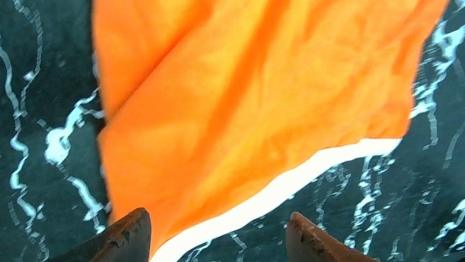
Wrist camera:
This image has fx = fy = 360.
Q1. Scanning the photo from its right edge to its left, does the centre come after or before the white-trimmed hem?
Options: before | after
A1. after

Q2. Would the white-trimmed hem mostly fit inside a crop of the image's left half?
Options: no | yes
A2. no

